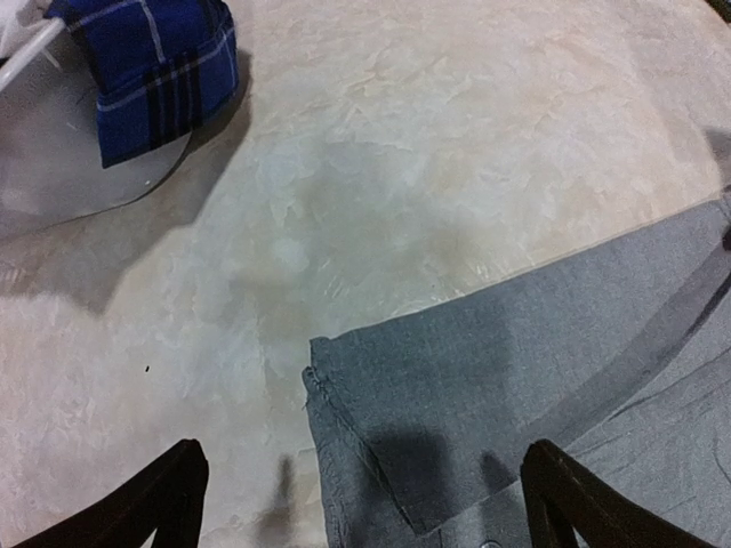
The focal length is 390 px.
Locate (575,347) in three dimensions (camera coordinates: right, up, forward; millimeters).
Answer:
(108, -40, 175)

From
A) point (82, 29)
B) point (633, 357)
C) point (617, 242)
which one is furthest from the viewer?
point (617, 242)

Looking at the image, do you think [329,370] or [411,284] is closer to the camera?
[329,370]

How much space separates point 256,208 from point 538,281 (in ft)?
0.552

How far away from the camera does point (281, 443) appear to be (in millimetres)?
184

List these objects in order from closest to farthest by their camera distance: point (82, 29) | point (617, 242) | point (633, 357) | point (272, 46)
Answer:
point (82, 29), point (633, 357), point (617, 242), point (272, 46)

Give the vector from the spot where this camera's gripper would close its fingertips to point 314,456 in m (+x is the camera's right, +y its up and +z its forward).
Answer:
(-0.025, -0.042, 0.087)

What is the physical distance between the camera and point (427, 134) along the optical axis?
233mm

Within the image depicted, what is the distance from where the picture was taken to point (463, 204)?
0.214m

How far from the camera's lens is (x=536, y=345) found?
17.9 cm

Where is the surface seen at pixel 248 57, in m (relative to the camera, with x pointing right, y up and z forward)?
(-0.095, 0.175, 0.282)

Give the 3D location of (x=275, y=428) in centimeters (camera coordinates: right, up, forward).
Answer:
(-4.5, -8.3, 18.7)

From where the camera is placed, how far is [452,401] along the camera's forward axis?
175 millimetres

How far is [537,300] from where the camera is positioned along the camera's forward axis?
0.186 metres

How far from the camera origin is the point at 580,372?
17.0 centimetres

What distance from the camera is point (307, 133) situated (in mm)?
245

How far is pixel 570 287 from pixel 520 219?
48 millimetres

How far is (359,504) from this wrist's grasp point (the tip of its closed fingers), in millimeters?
93

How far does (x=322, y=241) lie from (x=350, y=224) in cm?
1.8

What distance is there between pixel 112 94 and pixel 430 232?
0.580ft

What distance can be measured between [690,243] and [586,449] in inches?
5.57

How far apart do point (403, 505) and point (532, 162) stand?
205mm

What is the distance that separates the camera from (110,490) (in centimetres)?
18.2

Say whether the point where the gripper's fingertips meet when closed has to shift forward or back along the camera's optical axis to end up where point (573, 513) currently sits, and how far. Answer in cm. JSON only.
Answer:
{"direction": "back", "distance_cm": 2.8}

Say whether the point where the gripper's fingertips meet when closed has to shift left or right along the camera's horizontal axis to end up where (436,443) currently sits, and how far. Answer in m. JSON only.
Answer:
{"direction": "right", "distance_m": 0.035}

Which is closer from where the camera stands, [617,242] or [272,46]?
[617,242]

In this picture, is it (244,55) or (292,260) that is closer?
(292,260)
